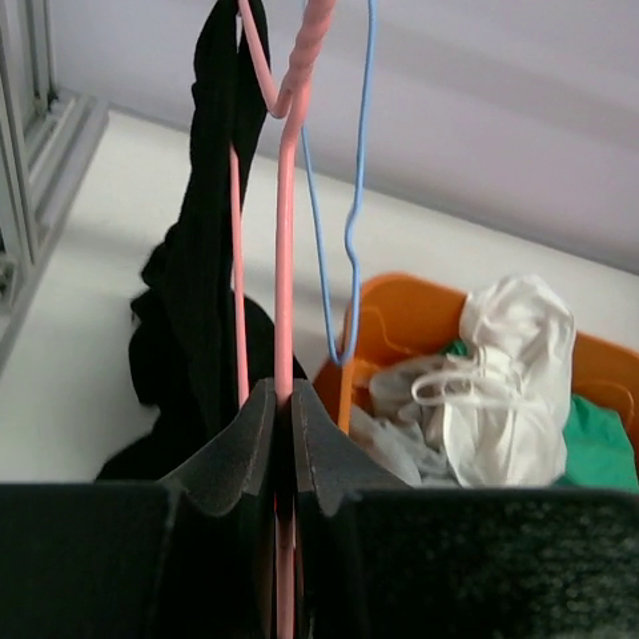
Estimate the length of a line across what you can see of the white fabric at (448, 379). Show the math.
Physical size ≈ 19.9 cm
Opposite edges: (371, 378), (570, 382)
Size in the image = √((570 - 371)² + (382 - 378)²) = 199 px
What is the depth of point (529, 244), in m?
0.895
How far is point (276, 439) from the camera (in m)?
0.120
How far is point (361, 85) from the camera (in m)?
0.729
